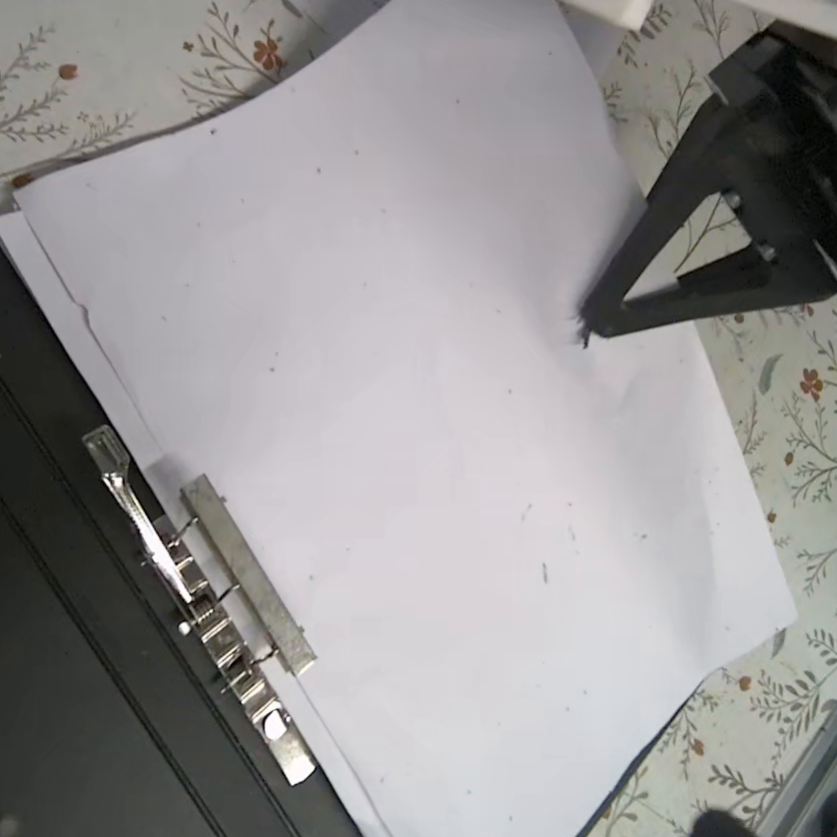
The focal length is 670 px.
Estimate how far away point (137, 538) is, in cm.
22.3
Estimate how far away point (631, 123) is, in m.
0.36
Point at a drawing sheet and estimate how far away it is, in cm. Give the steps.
Position in the image: (309, 277)
Edges: (267, 92), (654, 734)
Apparent size = sqrt((654 - 267)^2 + (734 - 92)^2) = 750 px
True size: about 30.6 cm
Distance = focal length * true size / apparent size = 670 * 30.6 / 750 = 27.3 cm
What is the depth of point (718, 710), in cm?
32.8
